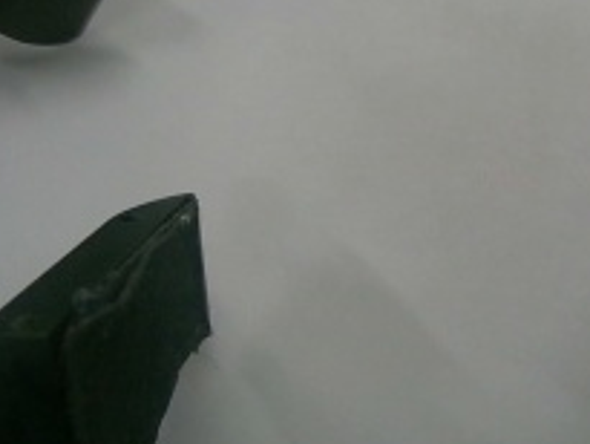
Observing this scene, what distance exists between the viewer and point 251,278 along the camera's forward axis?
0.120 metres

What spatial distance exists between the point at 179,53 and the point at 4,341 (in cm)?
9.4

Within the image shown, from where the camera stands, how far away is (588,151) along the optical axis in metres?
0.120

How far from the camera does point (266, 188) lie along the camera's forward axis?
5.09 inches

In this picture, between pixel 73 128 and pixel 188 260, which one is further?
pixel 73 128

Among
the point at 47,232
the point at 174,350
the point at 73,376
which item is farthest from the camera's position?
the point at 47,232

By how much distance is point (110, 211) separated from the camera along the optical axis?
0.118 meters

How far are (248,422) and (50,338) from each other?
53mm

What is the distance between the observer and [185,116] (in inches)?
5.47

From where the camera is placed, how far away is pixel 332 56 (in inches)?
5.49

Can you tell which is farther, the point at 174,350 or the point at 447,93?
the point at 447,93

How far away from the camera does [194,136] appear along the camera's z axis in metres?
0.137

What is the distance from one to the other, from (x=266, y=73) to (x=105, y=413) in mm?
87

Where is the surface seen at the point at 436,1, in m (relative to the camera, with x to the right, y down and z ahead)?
(0.033, -0.052, 0.141)

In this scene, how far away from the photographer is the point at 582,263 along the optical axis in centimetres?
11.2

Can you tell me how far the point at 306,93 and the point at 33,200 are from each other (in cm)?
5.9

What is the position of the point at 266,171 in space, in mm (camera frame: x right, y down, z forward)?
(-5, -10, 131)

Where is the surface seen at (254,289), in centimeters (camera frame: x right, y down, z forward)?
(-0.7, 1.2, 12.1)

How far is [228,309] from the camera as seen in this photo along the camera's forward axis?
113 millimetres

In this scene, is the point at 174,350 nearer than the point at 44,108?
Yes

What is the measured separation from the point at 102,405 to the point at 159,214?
1.11 inches

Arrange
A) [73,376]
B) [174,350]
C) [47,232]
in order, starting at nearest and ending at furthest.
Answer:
1. [73,376]
2. [174,350]
3. [47,232]
